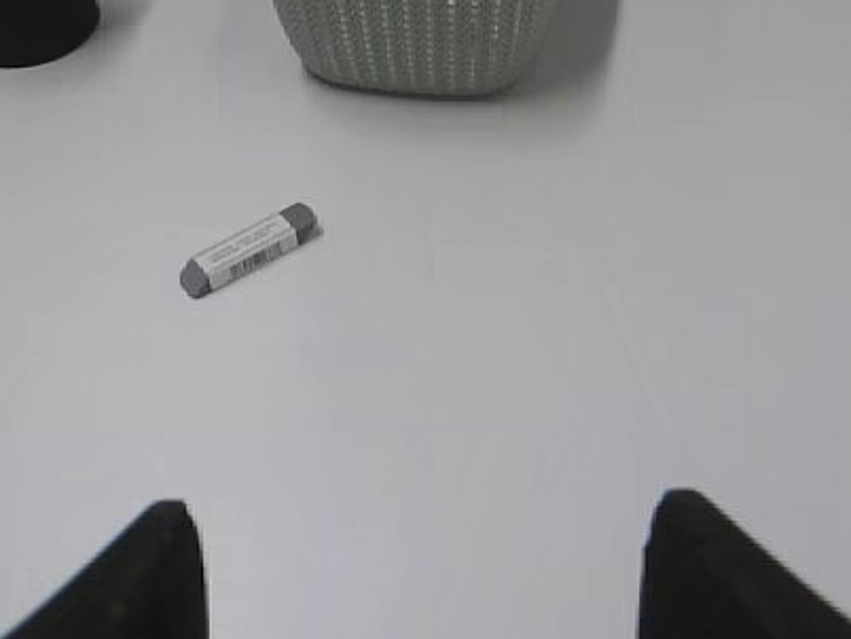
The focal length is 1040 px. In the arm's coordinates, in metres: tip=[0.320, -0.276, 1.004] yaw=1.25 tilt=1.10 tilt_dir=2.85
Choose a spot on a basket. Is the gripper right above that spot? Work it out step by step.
Basket: pixel (415, 9)
Where the gripper would land: below the image
Offset right in the image ≈ -0.008 m
Offset up in the image ≈ 0.360 m
Image right, in the arm's axes = (cos(yaw), sin(yaw)) = (cos(1.25), sin(1.25)) = (0.315, 0.949)
Image up, in the arm's axes = (-sin(yaw), cos(yaw)) = (-0.949, 0.315)
Move = offset right × image right + offset up × image up = -0.008 × (0.315, 0.949) + 0.360 × (-0.949, 0.315) = (-0.344, 0.106) m
Target = tip + move = (0.320, -0.276) + (-0.344, 0.106) = (-0.024, -0.170) m
Distance to move = √((-0.344)² + 0.106²) = 0.360 m
Lined up (within 0.02 m)? 0.360 ≥ 0.02, so no
